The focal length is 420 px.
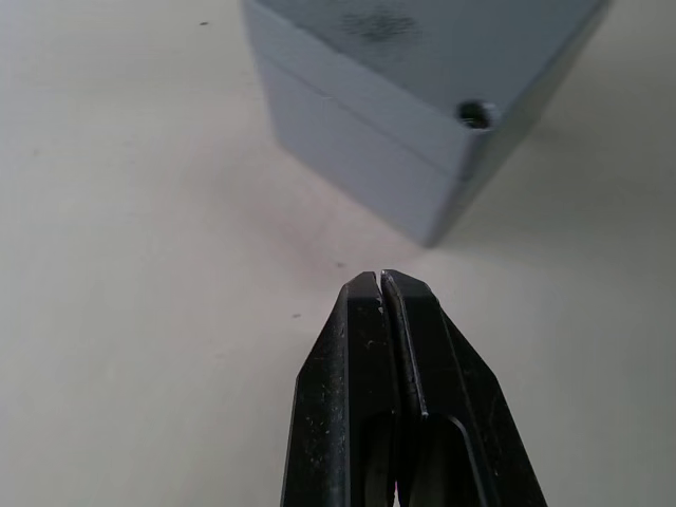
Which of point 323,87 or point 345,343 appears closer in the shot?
point 345,343

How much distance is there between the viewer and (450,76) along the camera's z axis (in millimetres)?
86

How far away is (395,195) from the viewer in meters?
0.117

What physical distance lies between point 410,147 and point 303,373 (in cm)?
5.9

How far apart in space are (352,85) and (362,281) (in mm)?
45

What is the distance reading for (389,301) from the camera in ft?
0.261

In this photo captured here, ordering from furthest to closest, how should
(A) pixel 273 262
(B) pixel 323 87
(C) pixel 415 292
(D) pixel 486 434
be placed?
1. (A) pixel 273 262
2. (B) pixel 323 87
3. (C) pixel 415 292
4. (D) pixel 486 434

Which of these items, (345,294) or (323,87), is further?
(323,87)

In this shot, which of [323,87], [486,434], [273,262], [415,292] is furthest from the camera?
[273,262]

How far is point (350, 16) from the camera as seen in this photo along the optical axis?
9.2cm

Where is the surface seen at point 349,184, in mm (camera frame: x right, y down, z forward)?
(3, -21, 129)

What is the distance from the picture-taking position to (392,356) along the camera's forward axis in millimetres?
65

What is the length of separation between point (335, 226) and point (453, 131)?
5.7 cm

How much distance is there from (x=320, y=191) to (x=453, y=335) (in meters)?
0.081

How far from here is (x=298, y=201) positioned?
0.449 feet

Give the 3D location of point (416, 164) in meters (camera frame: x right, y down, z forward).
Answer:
(0.019, -0.022, 0.102)

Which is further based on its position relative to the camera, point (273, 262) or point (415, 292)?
point (273, 262)

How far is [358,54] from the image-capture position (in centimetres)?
8.8

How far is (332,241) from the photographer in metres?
0.132

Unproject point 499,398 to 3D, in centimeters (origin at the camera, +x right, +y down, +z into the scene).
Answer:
(2.4, 2.1, 6.1)

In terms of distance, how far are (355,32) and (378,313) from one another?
61 mm

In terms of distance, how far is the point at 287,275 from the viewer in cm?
12.6

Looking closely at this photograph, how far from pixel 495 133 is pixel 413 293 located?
3.9 centimetres
